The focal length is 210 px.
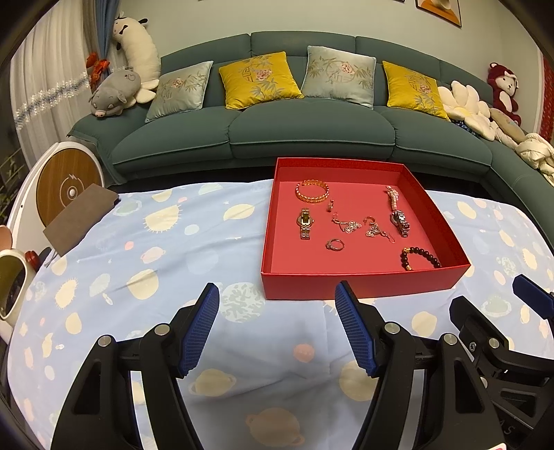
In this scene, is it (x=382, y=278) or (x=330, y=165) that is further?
(x=330, y=165)

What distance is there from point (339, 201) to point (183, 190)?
0.28 meters

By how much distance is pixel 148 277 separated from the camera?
233 millimetres

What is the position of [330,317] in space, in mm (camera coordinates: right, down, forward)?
(53, 86, 201)

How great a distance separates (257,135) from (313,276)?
74.2 centimetres

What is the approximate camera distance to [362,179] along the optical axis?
36.3cm

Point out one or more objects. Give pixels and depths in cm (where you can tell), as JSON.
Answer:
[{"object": "red tray", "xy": [364, 283], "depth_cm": 19.0}, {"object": "dark bead bracelet", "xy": [419, 257]}]

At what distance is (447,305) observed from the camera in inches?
7.36

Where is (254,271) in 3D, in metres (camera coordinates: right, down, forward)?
(-0.028, 0.045, 0.248)

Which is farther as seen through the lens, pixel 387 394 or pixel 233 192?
pixel 233 192

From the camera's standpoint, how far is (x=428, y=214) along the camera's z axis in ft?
0.87

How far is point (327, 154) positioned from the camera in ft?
2.66

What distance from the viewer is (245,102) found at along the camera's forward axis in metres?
0.96

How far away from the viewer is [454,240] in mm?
202

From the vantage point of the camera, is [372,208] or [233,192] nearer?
[372,208]

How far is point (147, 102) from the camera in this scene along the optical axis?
1020 millimetres

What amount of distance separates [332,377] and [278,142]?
794mm

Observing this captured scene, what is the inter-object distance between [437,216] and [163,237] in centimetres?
40.5
